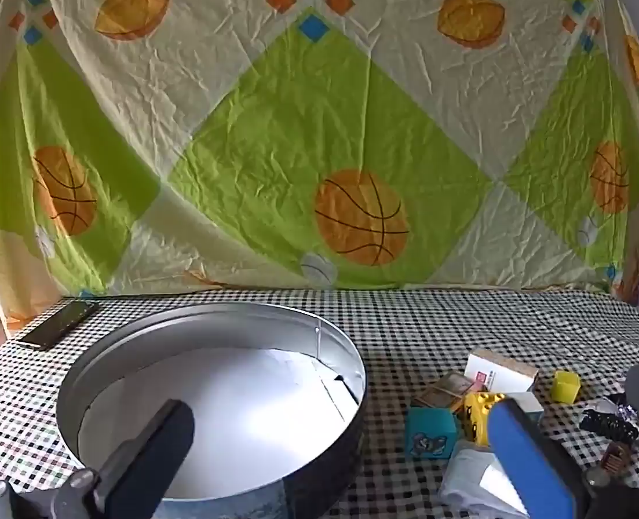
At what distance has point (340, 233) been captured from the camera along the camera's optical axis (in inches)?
22.27

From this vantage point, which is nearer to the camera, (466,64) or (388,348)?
(388,348)

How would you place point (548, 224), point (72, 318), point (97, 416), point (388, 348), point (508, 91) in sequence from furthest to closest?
point (548, 224) → point (508, 91) → point (72, 318) → point (388, 348) → point (97, 416)

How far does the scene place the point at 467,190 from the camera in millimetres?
558

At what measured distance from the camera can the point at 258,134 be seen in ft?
1.664

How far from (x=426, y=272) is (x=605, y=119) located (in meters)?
0.534

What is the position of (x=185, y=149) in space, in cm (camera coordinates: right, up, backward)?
(-20.7, 17.4, -50.5)

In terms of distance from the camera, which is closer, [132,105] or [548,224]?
[132,105]

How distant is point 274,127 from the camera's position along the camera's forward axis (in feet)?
1.658

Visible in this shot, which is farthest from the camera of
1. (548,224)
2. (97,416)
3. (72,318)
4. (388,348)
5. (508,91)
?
(548,224)

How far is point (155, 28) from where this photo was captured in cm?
43.7

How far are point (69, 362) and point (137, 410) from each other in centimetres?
17.1

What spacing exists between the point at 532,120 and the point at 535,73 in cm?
9.7

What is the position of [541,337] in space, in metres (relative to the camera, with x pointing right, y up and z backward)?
(0.333, -0.109, -0.448)

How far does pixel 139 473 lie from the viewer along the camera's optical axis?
2.73 inches

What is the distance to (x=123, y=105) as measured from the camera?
470mm

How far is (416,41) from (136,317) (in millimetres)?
629

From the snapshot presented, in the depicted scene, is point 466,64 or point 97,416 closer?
point 97,416

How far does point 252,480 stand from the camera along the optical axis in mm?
225

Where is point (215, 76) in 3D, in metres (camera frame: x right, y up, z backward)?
(-0.159, 0.282, -0.474)

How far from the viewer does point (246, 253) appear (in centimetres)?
58.3

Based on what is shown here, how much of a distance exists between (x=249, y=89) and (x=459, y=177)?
0.361 meters

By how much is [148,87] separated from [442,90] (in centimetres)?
46.6
